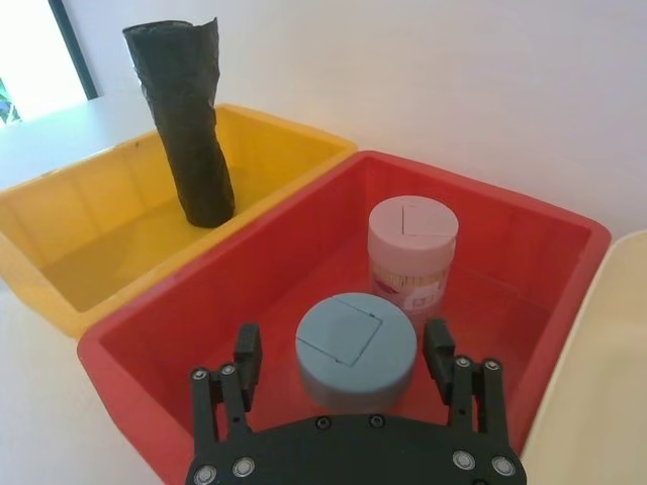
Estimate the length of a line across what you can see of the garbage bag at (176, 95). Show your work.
Actual span: about 15.9 cm
Opposite edges: (169, 21), (188, 220)
Span in the image = sqrt((188 - 169)^2 + (220 - 21)^2) = 200 px
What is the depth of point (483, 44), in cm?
29.7
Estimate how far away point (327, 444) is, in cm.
10.5
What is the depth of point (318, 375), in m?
0.147
